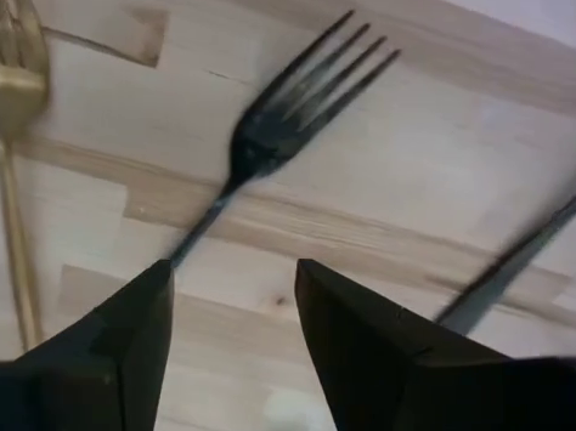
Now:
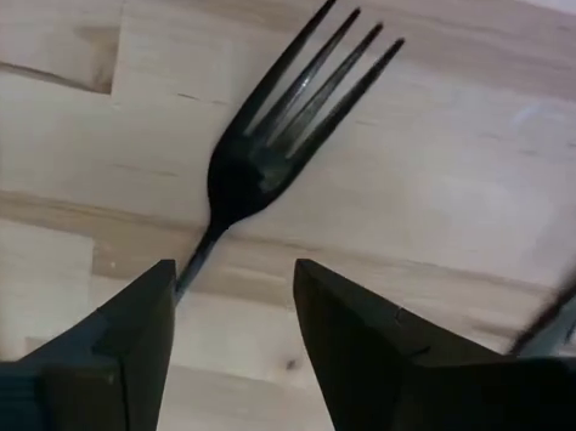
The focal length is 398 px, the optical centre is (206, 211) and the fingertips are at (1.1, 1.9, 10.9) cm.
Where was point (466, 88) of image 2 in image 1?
[446, 87]
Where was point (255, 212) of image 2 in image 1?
[265, 176]
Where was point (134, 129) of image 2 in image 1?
[172, 98]
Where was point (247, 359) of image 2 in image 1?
[243, 293]
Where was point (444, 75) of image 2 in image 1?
[430, 77]
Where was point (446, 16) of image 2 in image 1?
[438, 29]
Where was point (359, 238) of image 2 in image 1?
[346, 201]
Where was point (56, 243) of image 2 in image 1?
[97, 188]
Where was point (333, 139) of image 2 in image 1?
[337, 120]
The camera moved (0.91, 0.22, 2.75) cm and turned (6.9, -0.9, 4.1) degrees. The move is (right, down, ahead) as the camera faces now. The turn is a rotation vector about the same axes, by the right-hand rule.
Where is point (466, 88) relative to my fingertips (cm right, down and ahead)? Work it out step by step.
Match in image 1: (446, 87)
Lens distortion: small
Corrected for the turn = (446, 87) rotated by (-6.9, 0.9, -4.1) degrees = (439, 121)
Shift in y = 121 - 88 = 33 px
Pixels from centre = 121 - 211 = -90 px
Depth = (focal length · move down - pixels from centre · move ahead) / shift = (398 · 0.22 - (-90) · 2.75) / 33 = (87.56 - (-247.5)) / 33 = 335.06 / 33 = 10.2 cm
Right of the camera = (x - centre x) · depth / focal length = (466 - 206) · 10.2 / 398 = 6.7 cm
Down from the camera = (y - centre y) · depth / focal length = (88 - 211) · 10.2 / 398 = -3.2 cm
From the fingertips = (right, down, depth) - fingertips = (6.7, -3.2, 10.2) - (1.1, 1.9, 10.9) = (5.6, -5.1, -0.7) cm
Would closing now pinch that exact spot? no
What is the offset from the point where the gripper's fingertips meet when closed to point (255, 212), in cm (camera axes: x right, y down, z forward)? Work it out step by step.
Match in image 1: (265, 176)
Lens distortion: small
Corrected for the turn = (265, 176) rotated by (-6.9, 0.9, -4.1) degrees = (270, 220)
Shift in x = 270 - 255 = 15 px
Pixels from centre = 270 - 206 = 64 px
Depth = (focal length · move right - pixels from centre · move ahead) / shift = (398 · 0.91 - 64 · 2.75) / 15 = (362.18 - 176) / 15 = 186.18 / 15 = 12.4 cm
Right of the camera = (x - centre x) · depth / focal length = (255 - 206) · 12.4 / 398 = 1.5 cm
Down from the camera = (y - centre y) · depth / focal length = (212 - 211) · 12.4 / 398 = 0.0 cm
From the fingertips = (right, down, depth) - fingertips = (1.5, 0.0, 12.4) - (1.1, 1.9, 10.9) = (0.4, -1.9, 1.5) cm
Would closing now pinch that exact spot? no
